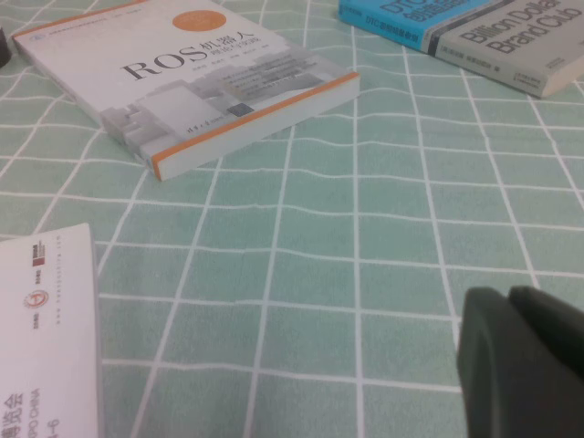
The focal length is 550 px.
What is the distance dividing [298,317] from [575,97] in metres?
0.316

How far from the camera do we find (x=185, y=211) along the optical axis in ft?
1.099

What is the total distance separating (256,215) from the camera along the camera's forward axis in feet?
1.087

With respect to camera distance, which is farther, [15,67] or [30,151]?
[15,67]

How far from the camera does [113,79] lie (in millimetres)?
426

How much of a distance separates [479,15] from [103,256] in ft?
1.342

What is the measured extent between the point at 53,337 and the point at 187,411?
71mm

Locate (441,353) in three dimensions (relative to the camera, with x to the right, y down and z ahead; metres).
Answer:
(0.072, 0.060, 0.257)

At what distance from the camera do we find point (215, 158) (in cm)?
37.5

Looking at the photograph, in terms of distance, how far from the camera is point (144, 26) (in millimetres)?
499

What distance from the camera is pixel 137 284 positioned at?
0.952 ft

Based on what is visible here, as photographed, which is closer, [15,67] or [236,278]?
[236,278]

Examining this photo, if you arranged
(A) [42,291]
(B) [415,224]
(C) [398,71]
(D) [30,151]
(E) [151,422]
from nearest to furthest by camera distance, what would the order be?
(E) [151,422] < (A) [42,291] < (B) [415,224] < (D) [30,151] < (C) [398,71]

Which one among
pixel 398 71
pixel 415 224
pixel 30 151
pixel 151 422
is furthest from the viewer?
pixel 398 71

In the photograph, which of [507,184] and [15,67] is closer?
[507,184]

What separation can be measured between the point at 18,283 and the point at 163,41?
276 millimetres

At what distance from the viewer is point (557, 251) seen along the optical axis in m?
0.309

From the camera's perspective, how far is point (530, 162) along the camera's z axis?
0.373 metres

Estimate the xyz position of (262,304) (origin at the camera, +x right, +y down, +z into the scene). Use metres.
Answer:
(-0.011, 0.040, 0.279)

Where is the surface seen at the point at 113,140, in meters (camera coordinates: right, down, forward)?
(-0.121, -0.060, 0.391)

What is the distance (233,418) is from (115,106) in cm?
25.4

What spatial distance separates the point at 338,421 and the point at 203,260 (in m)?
0.116

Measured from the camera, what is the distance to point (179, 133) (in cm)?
36.9
